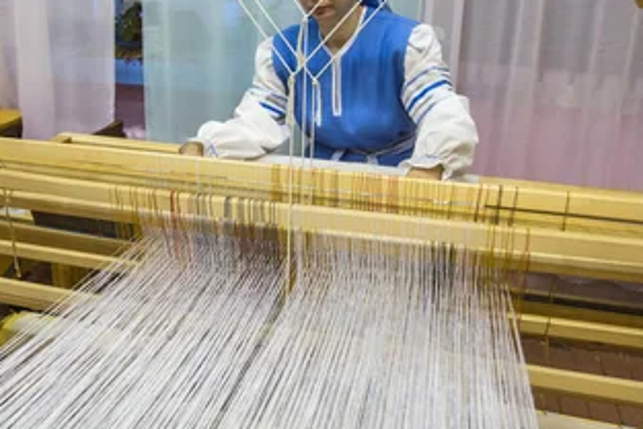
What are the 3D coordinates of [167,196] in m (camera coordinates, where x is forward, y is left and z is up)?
(0.95, 0.25, 0.03)

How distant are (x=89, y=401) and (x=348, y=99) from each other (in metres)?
1.07

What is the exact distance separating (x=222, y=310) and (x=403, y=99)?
0.85 m

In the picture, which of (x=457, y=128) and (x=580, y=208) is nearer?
(x=580, y=208)

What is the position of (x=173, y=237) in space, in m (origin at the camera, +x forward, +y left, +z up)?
(1.00, 0.25, -0.04)

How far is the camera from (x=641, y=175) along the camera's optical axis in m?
2.24

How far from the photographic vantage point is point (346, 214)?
2.92 ft

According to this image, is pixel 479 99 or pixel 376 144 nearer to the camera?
pixel 376 144

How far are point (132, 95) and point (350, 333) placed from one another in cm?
220

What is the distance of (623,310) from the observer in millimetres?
1268

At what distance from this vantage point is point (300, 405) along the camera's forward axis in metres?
0.76

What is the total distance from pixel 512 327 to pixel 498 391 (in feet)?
0.45

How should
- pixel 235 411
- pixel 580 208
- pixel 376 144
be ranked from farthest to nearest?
pixel 376 144, pixel 580 208, pixel 235 411

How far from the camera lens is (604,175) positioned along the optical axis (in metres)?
2.26

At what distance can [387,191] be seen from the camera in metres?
0.94

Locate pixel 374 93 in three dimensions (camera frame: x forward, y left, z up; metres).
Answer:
(1.58, -0.14, 0.32)

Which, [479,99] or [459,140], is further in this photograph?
[479,99]

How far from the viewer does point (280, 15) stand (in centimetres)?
223

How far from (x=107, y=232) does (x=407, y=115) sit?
2.69 feet

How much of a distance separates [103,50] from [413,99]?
62.0 inches

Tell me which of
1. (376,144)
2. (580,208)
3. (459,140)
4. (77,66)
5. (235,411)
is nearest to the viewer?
(235,411)

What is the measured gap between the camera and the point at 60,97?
2.61 metres

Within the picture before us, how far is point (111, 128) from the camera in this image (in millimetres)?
2452
